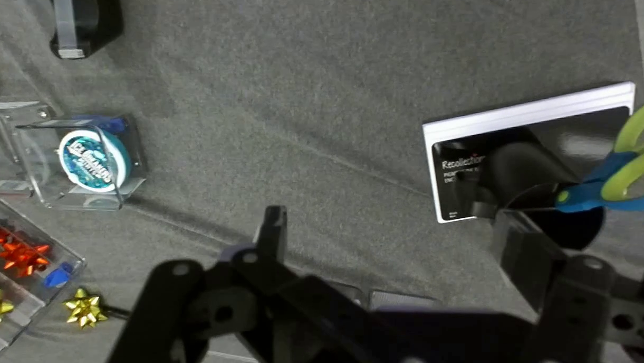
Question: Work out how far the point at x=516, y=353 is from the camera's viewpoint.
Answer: roughly 3.3 inches

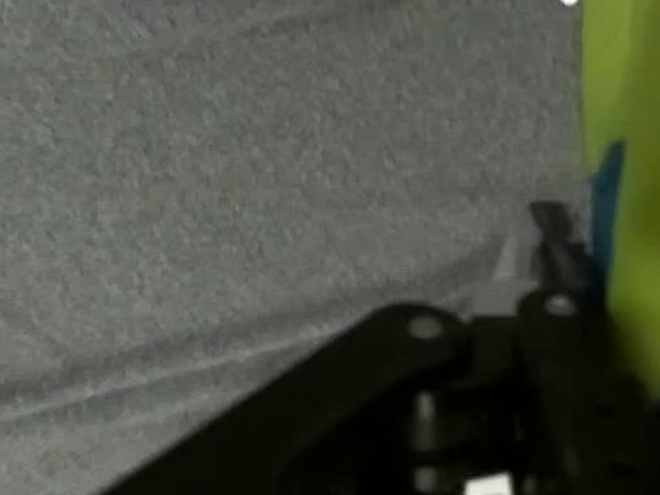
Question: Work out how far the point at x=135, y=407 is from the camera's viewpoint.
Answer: roughly 21.2 inches

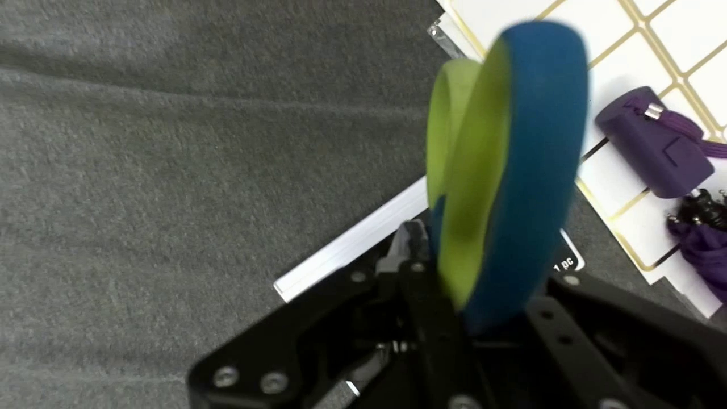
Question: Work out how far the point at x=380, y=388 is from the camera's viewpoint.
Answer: roughly 3.3 inches

